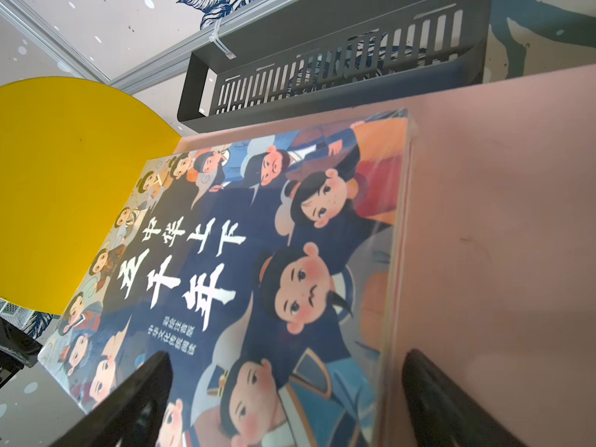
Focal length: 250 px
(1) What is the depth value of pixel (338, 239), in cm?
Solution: 10.3 centimetres.
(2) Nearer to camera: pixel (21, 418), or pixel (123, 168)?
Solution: Pixel (123, 168).
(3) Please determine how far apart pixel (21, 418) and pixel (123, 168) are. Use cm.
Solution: 76.8 centimetres.
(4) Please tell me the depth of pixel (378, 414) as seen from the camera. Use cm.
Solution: 7.6 centimetres.
